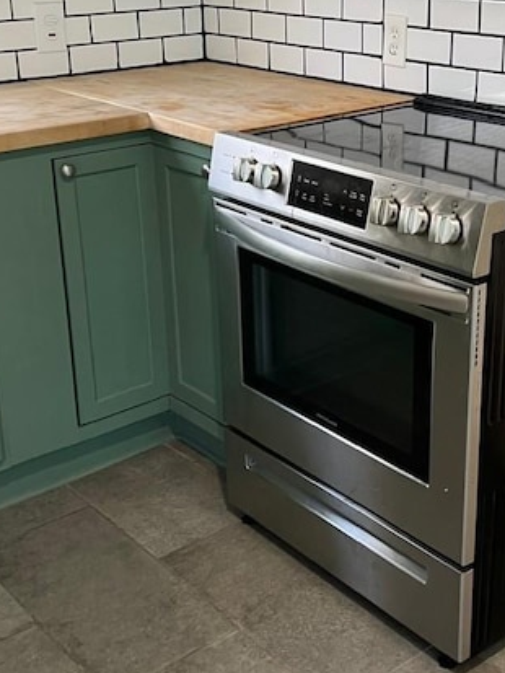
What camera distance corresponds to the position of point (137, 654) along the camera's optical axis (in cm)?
212

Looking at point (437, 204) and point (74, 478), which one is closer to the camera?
point (437, 204)

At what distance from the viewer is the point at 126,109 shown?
8.26 feet

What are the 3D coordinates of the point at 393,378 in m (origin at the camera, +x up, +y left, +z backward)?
(-0.08, -0.26, -1.95)

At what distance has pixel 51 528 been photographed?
8.40 feet

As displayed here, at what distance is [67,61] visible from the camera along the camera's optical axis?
305 cm

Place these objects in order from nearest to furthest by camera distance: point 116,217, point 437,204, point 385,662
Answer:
1. point 437,204
2. point 385,662
3. point 116,217

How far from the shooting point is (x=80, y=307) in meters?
2.59

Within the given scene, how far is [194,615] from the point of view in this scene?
7.29 ft

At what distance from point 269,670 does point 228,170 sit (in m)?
1.00

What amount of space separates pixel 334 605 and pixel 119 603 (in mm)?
457

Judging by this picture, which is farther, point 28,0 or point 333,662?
point 28,0

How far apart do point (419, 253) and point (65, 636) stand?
3.56 ft

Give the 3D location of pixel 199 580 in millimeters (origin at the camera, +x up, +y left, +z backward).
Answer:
(-533, 114, -2334)

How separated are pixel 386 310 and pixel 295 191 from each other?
12.0 inches

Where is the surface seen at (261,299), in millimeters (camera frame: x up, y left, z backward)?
(81, -20, -2250)

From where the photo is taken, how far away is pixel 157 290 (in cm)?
269

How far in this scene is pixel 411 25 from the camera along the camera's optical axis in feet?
8.40

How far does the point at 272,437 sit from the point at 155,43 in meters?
1.48

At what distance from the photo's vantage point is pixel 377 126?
2.32m

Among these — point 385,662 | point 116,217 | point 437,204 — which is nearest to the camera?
point 437,204

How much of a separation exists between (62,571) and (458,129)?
1.32 metres
